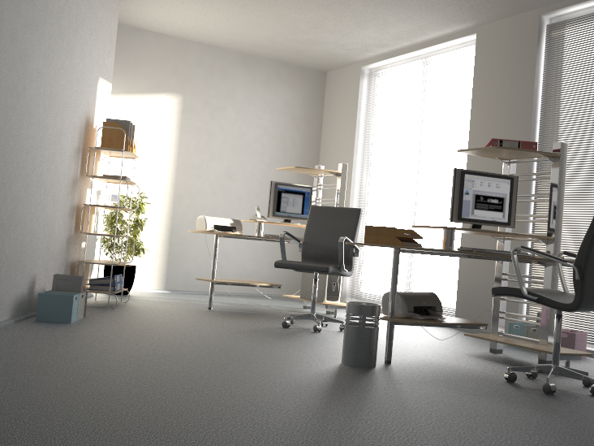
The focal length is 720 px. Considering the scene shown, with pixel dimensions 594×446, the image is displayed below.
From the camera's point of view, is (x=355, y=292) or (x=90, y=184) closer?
(x=90, y=184)

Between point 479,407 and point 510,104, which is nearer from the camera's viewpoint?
point 479,407

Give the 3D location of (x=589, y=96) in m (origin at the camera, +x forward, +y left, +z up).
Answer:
(5.94, -2.45, 1.06)

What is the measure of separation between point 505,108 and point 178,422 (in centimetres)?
498

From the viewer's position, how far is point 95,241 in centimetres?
722

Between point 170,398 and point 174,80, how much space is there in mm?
6008

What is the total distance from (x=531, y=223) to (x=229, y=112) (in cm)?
405

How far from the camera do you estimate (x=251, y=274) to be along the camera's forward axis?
9.02 meters

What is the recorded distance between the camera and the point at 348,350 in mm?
4255

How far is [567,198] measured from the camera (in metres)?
6.04

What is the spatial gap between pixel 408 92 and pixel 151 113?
2960 millimetres

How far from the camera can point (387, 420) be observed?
2.96m

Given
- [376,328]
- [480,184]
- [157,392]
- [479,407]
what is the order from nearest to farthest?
[157,392] < [479,407] < [376,328] < [480,184]

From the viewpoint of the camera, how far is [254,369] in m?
3.89

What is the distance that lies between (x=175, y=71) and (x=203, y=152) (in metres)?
0.99

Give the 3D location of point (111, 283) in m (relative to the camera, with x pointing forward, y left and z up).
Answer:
(6.42, 1.64, -0.53)

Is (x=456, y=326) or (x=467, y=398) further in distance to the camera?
(x=456, y=326)

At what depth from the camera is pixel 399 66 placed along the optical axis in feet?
27.5

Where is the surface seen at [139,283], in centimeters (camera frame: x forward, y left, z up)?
(831, 180, -69)

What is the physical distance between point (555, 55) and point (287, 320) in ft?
10.9

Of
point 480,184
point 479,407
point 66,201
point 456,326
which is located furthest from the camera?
point 66,201

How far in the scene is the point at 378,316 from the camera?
14.0ft

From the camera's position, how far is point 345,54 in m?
8.57
